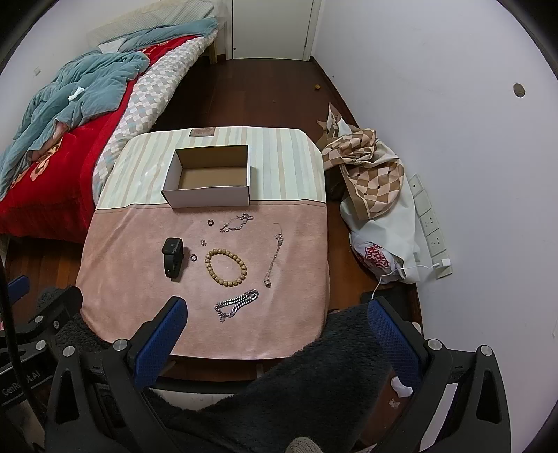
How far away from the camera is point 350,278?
2.897 feet

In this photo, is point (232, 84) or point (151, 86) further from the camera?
point (232, 84)

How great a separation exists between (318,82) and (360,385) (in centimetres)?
219.2

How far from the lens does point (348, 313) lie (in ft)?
1.15

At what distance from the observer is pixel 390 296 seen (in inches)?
33.07

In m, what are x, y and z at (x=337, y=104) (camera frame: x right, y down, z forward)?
(0.481, -1.066, 1.455)

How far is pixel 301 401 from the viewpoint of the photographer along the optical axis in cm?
24.1

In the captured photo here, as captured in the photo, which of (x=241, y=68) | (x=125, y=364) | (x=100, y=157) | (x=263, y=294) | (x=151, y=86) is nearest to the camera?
(x=125, y=364)

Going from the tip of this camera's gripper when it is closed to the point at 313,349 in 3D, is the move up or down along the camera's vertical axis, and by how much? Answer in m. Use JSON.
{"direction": "down", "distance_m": 0.143}

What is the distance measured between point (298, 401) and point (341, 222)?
0.85 meters

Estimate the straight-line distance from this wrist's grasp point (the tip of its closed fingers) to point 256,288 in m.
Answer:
0.28

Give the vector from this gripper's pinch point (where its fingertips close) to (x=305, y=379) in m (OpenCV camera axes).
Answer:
(0.040, 0.174, 0.134)

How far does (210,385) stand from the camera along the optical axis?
34.2cm

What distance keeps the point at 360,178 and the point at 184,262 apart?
2.616 ft

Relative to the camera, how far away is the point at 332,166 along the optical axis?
32.30 inches

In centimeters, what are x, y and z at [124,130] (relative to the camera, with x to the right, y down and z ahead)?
(-52.2, -36.3, 52.8)

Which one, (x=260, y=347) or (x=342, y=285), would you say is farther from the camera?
(x=342, y=285)

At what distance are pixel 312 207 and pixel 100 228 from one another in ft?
1.74

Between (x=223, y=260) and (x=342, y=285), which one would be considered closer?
(x=223, y=260)

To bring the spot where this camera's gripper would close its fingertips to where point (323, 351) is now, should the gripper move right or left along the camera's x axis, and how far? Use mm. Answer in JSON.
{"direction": "right", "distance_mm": 70}

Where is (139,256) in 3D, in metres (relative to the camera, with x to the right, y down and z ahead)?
(-0.297, 0.044, 0.393)

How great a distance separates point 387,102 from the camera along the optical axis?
2.833 feet

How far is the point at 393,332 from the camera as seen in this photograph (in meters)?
0.08

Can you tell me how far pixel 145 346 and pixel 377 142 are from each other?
44.31 inches

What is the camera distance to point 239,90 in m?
1.44

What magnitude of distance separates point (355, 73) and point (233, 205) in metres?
1.38

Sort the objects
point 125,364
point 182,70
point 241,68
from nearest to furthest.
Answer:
point 125,364 < point 182,70 < point 241,68
